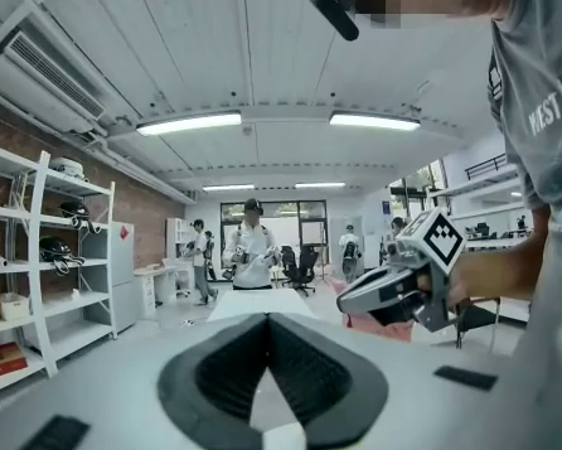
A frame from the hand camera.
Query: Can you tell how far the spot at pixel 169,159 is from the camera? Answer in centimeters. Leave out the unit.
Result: 320.2
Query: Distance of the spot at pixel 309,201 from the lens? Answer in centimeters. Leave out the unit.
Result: 480.8
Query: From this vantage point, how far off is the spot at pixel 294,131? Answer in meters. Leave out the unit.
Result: 2.709
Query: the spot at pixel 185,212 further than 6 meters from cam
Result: Nope
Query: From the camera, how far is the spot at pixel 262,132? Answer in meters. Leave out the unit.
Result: 2.683
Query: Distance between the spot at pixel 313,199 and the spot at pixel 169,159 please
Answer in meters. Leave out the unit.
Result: 3.445
